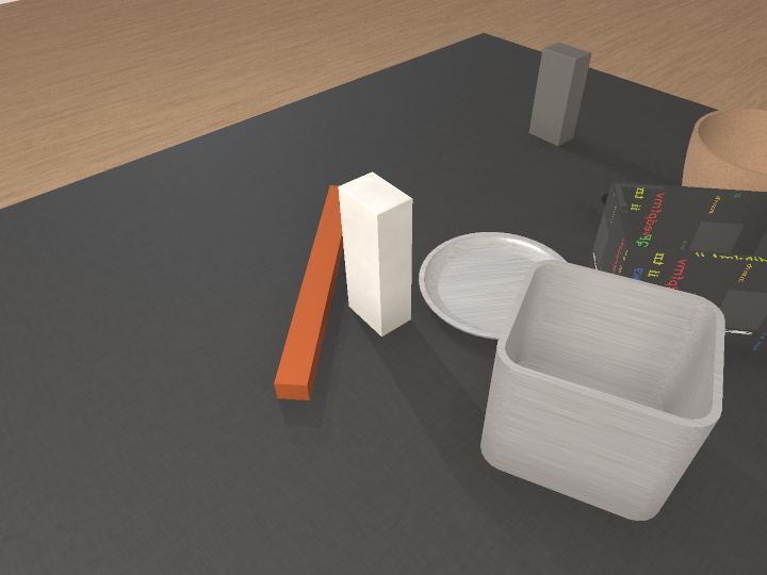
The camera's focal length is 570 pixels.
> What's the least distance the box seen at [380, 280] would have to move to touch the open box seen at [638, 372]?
Around 0.089 meters
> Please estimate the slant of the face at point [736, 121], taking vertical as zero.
Around 4 deg
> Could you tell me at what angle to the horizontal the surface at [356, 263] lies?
Around 90 deg
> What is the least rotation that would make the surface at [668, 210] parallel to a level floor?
Around 90 deg
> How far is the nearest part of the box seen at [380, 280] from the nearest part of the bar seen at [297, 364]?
Around 0.016 meters
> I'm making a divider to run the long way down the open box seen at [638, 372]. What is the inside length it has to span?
Around 0.106 meters
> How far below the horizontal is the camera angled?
Around 43 deg
